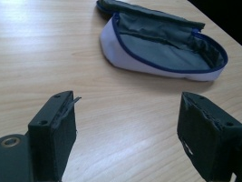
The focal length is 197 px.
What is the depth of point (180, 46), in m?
0.392
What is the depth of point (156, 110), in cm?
27.2
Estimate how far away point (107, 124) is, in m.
0.232
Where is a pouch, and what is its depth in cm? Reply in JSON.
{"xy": [163, 48], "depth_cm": 36.6}
